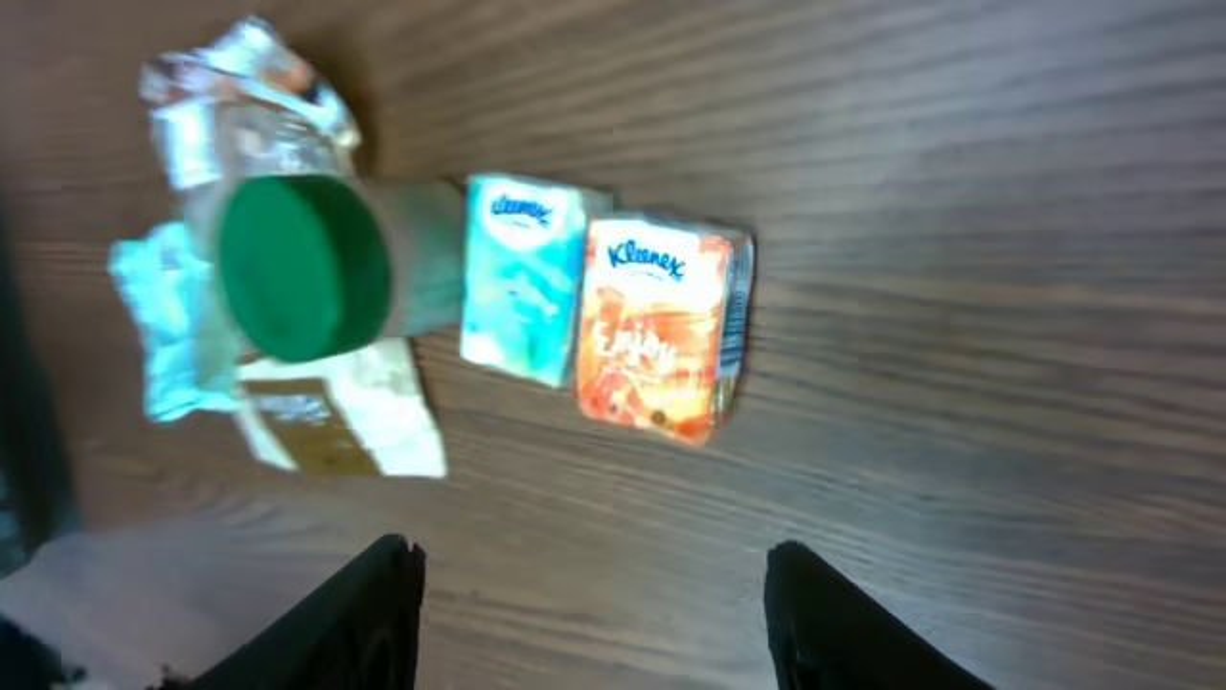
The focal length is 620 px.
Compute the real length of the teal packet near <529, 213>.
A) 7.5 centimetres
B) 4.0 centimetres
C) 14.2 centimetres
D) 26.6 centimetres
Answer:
A
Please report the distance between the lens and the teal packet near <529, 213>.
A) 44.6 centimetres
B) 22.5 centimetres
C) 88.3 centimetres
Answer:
B
